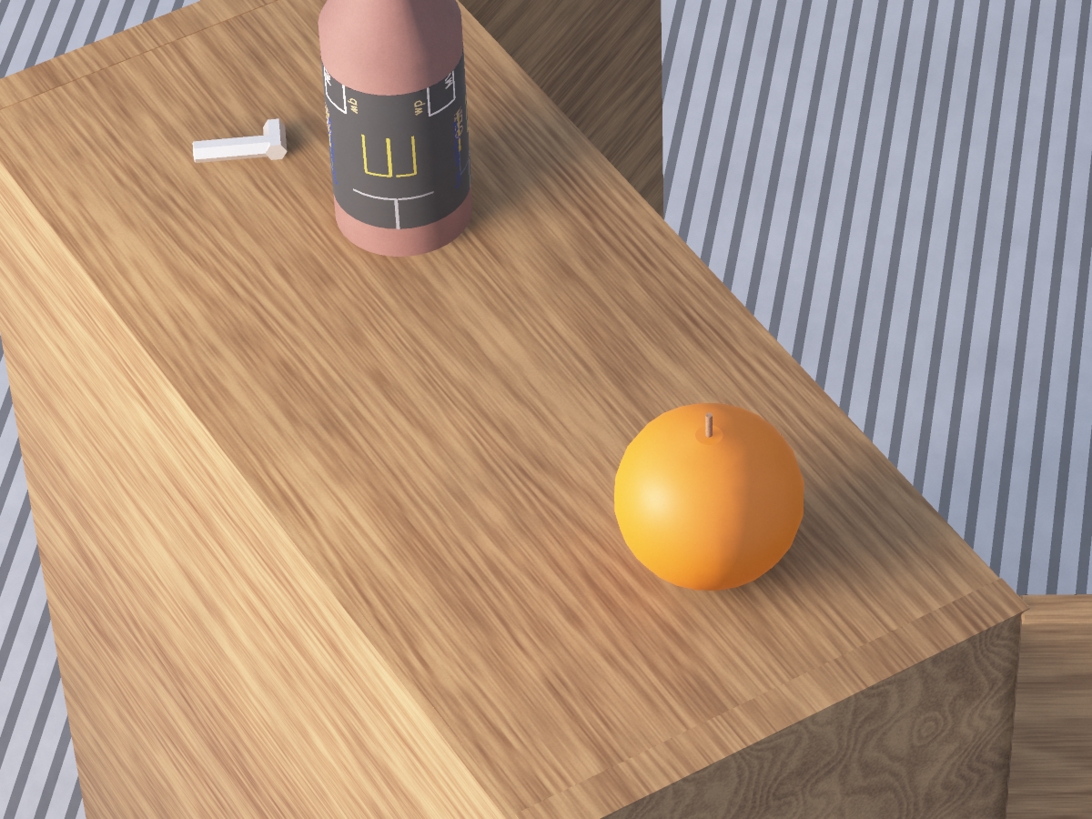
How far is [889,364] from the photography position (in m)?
2.575

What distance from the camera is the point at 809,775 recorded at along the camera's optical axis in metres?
1.441

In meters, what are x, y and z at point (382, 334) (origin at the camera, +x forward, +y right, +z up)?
(1.561, -0.064, 0.029)

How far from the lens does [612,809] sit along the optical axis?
4.558ft

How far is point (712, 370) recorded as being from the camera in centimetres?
154.2

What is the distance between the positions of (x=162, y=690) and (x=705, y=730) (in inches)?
15.99

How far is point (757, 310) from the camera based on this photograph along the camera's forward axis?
2614 mm

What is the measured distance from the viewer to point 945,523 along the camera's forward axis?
1.481 m

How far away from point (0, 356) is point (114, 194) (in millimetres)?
999

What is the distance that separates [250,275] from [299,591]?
0.151 metres

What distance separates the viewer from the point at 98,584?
1778mm

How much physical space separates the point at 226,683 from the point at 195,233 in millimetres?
190

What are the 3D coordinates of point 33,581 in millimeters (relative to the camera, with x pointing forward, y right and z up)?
(2463, -317, -106)

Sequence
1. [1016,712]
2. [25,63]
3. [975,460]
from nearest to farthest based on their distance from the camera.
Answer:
[1016,712] < [975,460] < [25,63]

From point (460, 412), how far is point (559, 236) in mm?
106

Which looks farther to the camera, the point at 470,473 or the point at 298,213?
the point at 298,213

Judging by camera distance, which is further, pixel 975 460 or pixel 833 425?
pixel 975 460

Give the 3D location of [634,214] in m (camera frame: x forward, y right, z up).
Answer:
(1.606, 0.036, 0.079)

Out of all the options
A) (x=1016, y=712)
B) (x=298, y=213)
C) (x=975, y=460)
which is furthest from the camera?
(x=975, y=460)

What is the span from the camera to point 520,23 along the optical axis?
6.154 feet

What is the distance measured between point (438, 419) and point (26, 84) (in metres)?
0.269

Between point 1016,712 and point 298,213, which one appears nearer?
point 1016,712

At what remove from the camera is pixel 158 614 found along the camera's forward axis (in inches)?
67.10
